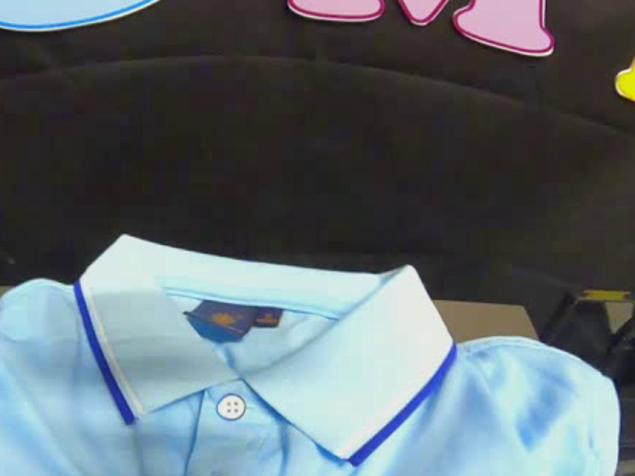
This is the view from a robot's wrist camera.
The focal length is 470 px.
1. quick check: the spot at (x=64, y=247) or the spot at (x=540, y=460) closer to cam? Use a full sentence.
Of the spot at (x=540, y=460) and the spot at (x=64, y=247), the one nearer the lens is the spot at (x=540, y=460).
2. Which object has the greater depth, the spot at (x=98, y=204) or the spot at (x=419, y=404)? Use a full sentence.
For the spot at (x=98, y=204) versus the spot at (x=419, y=404), the deeper object is the spot at (x=98, y=204).
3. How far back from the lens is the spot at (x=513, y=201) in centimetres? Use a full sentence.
In camera coordinates, the spot at (x=513, y=201) has a depth of 76.2 centimeters.
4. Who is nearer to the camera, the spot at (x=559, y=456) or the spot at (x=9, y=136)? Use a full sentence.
Looking at the spot at (x=559, y=456) and the spot at (x=9, y=136), what sits nearer the lens is the spot at (x=559, y=456).
